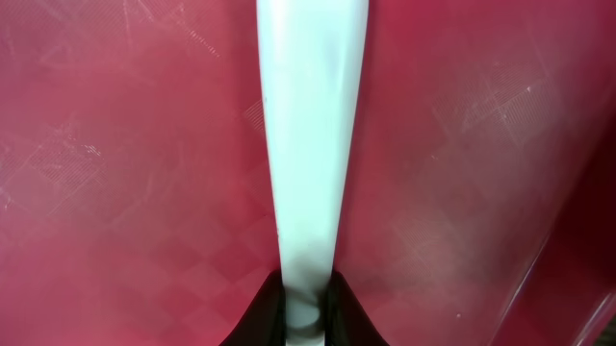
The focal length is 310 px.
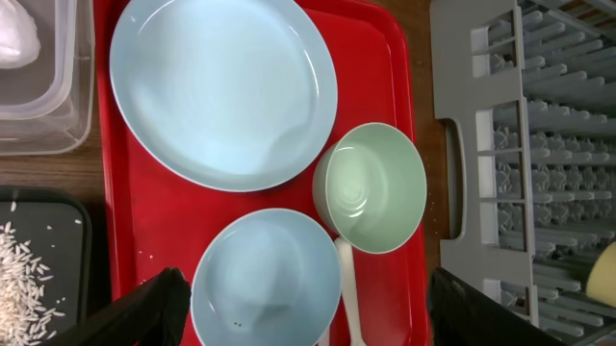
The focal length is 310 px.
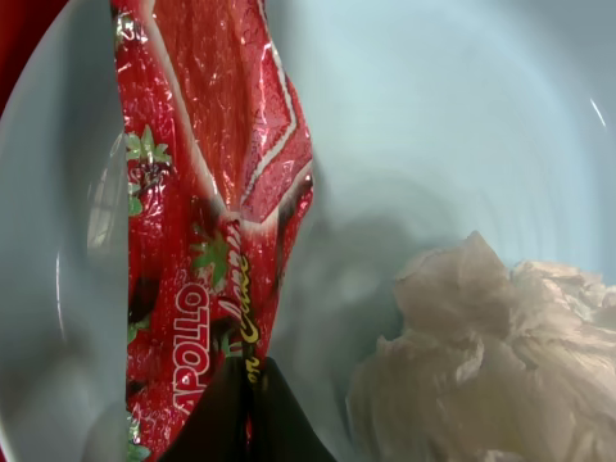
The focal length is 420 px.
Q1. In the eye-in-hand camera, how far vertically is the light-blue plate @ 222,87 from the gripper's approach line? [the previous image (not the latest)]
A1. 0.9 in up

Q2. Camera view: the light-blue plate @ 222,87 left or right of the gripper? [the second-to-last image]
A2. Left

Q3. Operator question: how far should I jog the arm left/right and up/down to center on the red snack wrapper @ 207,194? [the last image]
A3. 0.3 in left, 1.6 in up

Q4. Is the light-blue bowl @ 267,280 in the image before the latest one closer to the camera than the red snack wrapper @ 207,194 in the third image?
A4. No

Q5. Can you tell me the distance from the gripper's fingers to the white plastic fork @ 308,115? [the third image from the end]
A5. 2.1 in

